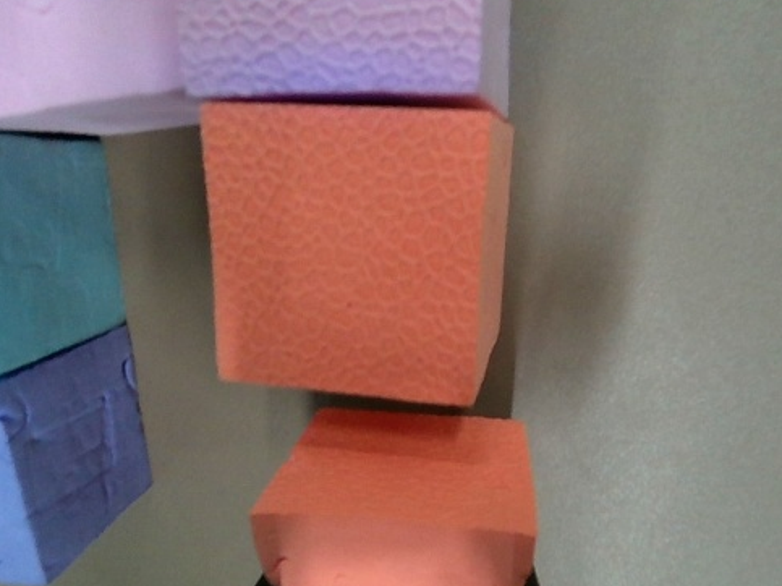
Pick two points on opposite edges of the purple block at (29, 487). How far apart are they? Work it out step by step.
Actual span ≈ 6.0 cm
Edge pixels: (11, 376), (45, 584)
Apparent span = √((45 - 11)² + (584 - 376)²) = 211 px
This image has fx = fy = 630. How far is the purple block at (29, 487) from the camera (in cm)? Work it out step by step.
Distance from the camera = focal length × actual span / apparent span = 630 × 6.0 / 211 = 17.9 cm
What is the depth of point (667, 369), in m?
0.19
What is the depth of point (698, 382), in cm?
18.6
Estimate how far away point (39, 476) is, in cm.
17.5
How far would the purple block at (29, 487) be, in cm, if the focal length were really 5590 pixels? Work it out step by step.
Distance from the camera = focal length × actual span / apparent span = 5590 × 6.0 / 211 = 159.0 cm
